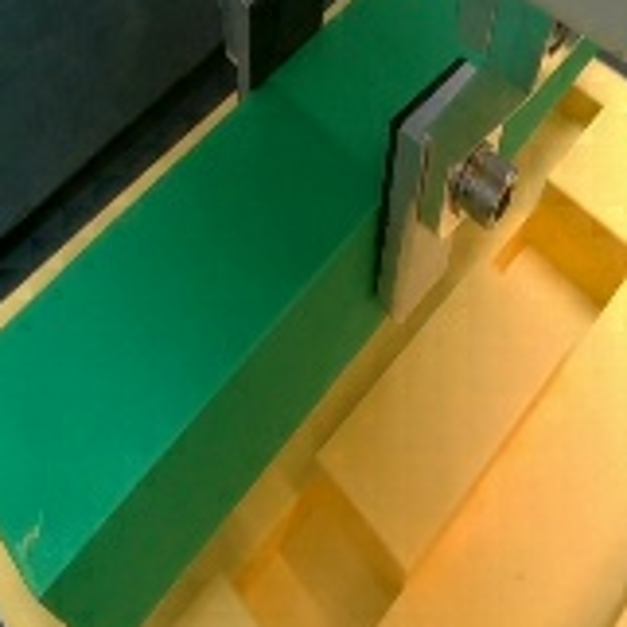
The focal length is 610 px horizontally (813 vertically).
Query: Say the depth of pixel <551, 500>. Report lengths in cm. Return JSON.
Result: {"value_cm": 16.4}
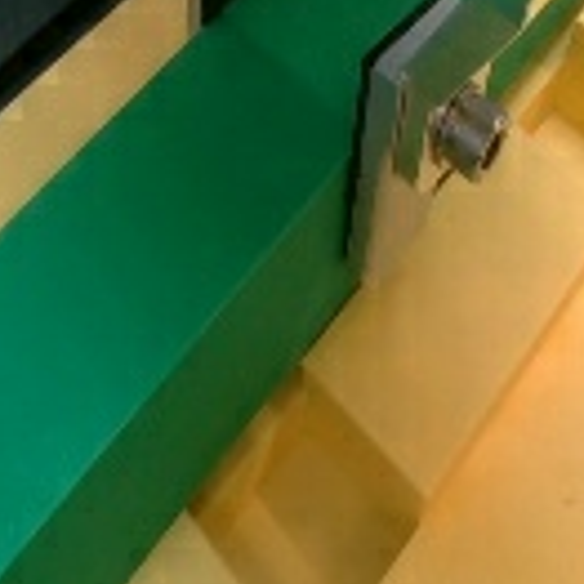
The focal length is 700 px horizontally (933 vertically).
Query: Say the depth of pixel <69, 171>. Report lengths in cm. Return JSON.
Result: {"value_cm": 12.2}
